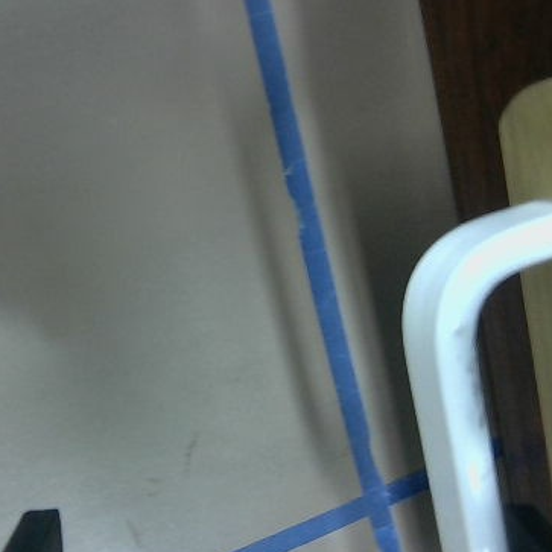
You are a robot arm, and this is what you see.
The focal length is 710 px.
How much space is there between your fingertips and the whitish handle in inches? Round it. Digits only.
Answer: 4
